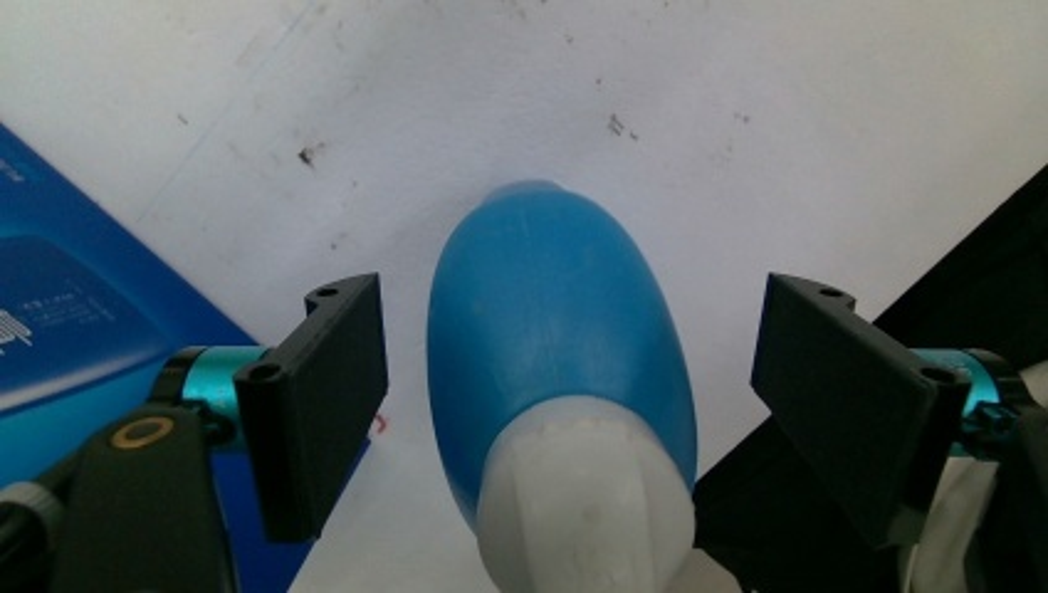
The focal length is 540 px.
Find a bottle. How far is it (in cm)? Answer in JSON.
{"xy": [562, 403], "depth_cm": 8.6}
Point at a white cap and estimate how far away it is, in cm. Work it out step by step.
Pixel: (584, 510)
Edges: (480, 494), (688, 494)
Apparent size = 688 - 480 = 208 px
Physical size ~ 2.6 cm
Distance from the camera = focal length * physical size / apparent size = 540 * 2.6 / 208 = 6.8 cm
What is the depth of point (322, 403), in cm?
7.9
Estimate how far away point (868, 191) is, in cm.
25.7
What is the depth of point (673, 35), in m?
0.241
